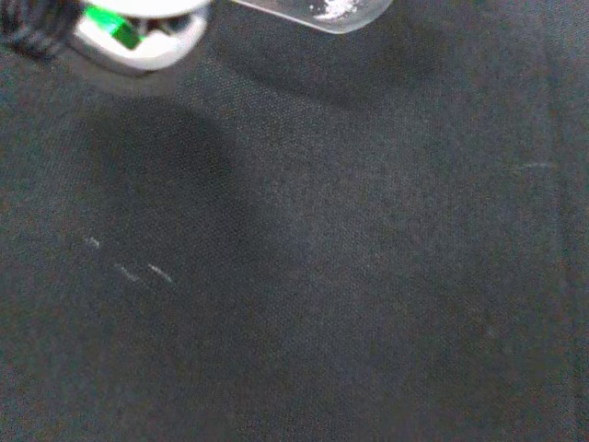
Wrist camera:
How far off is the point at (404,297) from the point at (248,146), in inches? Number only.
2.0

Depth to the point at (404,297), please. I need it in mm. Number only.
130

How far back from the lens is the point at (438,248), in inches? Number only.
5.4

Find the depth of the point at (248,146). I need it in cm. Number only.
13.6

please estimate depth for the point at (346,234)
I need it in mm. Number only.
133

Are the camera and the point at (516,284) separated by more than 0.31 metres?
nope

